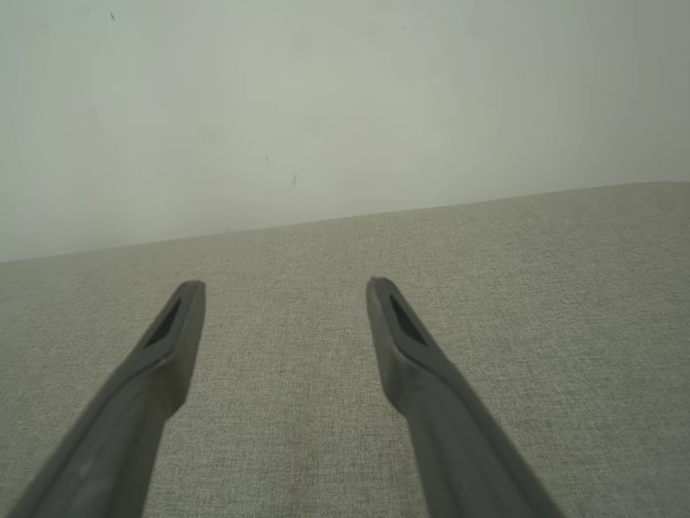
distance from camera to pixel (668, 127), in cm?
Approximately 50.2cm.

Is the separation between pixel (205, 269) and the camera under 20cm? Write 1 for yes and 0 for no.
0

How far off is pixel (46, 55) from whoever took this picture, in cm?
Estimated at 47.9cm.

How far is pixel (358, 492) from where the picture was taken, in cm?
18.2cm or so.

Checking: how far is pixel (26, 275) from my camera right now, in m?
Roughly 0.406m.

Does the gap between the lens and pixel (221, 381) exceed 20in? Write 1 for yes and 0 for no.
0

